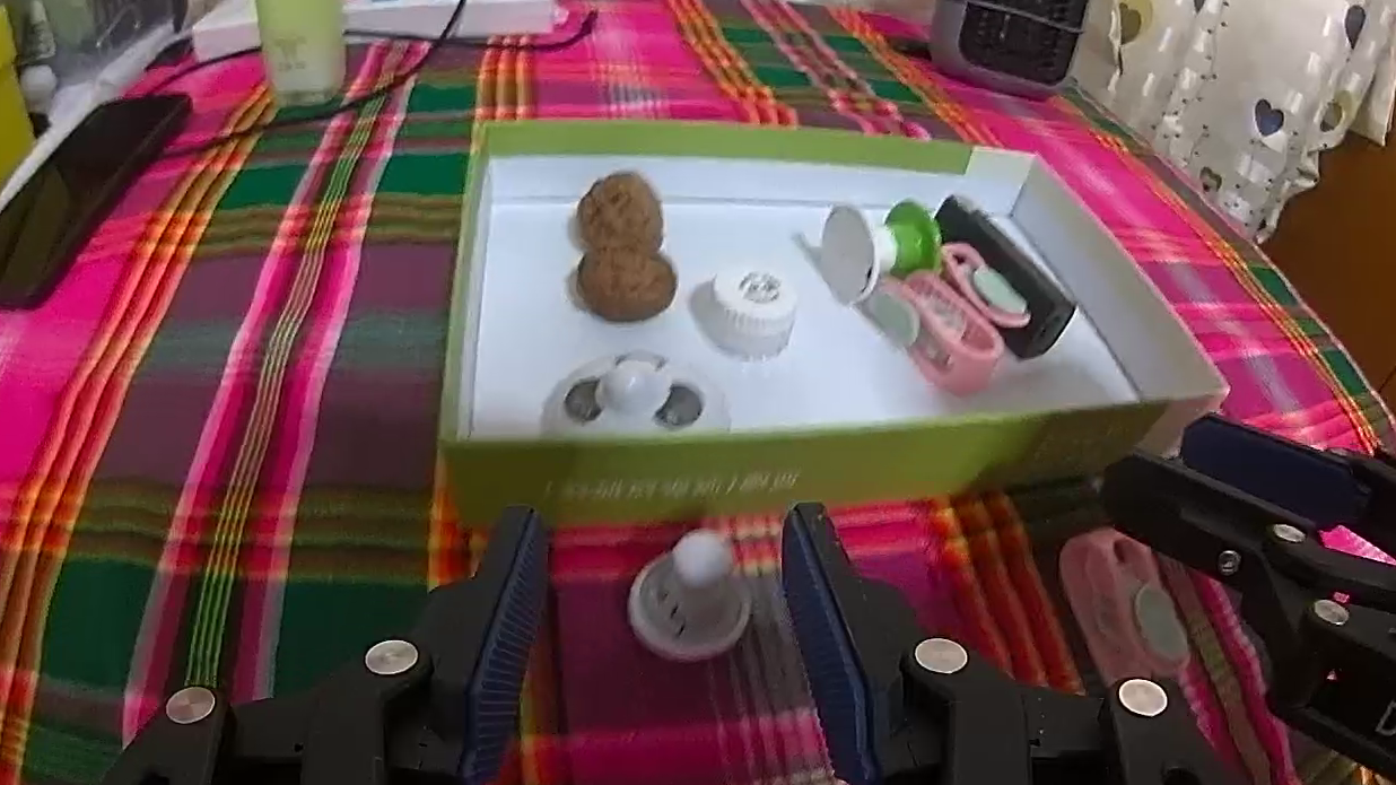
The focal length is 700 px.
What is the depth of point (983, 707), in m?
0.065
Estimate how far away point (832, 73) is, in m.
0.405
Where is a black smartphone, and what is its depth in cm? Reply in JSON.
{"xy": [113, 160], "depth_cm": 24.5}
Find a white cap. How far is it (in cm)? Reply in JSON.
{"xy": [748, 308], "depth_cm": 19.9}
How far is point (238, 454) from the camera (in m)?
0.166
